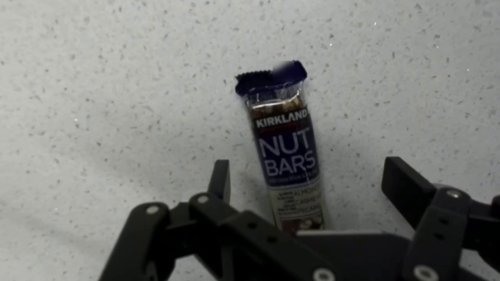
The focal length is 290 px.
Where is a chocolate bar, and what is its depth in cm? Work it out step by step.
Position in the image: (290, 162)
Edge pixels: (257, 152), (315, 143)
Apparent span = √((315 - 257)² + (152 - 143)²) = 59 px
True span ≈ 3.6 cm
Distance from the camera = focal length · true span / apparent span = 290 · 3.6 / 59 = 17.7 cm
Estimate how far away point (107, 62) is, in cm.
17.6
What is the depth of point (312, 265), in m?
0.072
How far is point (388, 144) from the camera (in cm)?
18.5
